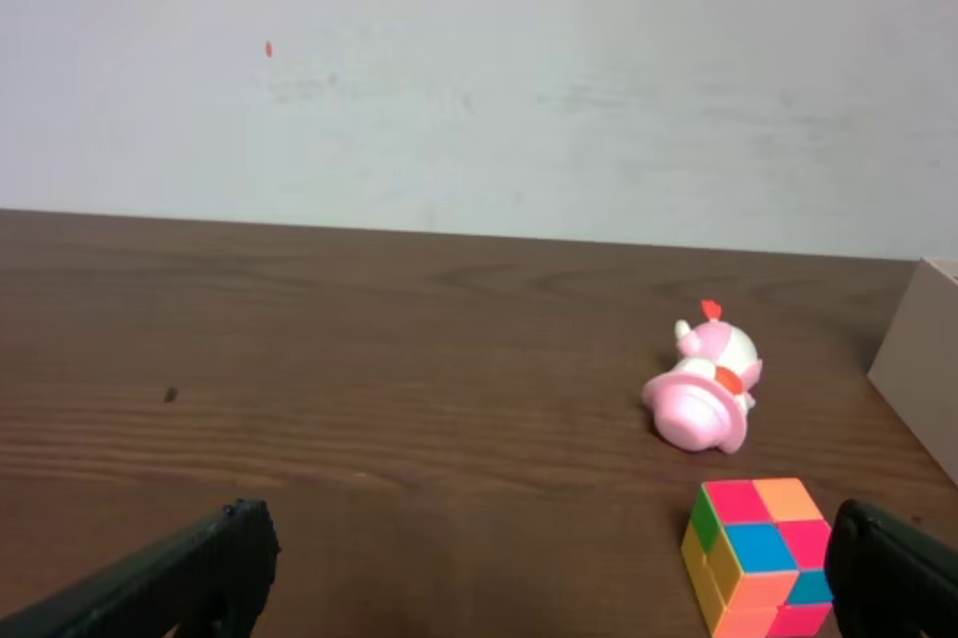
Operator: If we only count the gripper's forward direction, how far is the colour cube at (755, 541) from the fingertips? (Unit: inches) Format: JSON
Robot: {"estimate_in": 4.3}
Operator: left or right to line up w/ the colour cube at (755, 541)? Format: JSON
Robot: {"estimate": "right"}
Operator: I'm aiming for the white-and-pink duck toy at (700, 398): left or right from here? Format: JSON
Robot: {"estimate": "right"}
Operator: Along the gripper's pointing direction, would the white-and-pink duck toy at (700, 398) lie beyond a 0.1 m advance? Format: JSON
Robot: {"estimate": true}
